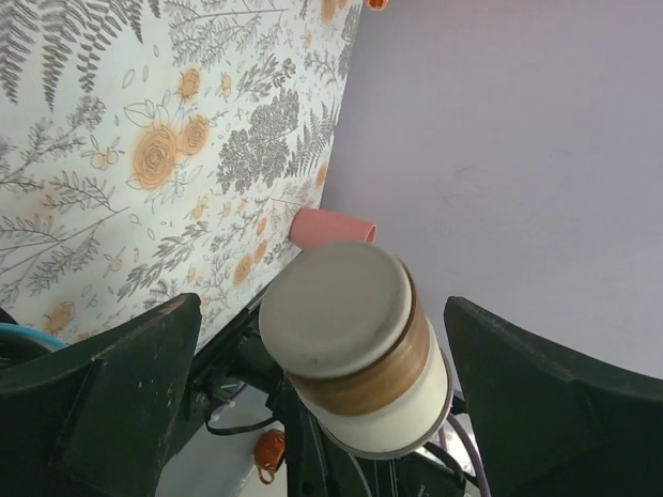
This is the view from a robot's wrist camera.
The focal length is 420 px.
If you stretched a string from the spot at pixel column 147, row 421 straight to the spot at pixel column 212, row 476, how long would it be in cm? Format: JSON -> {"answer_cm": 65.3}
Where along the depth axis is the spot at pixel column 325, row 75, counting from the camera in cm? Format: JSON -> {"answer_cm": 50.5}
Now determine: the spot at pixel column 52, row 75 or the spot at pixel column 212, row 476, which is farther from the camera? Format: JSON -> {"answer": "spot at pixel column 212, row 476"}
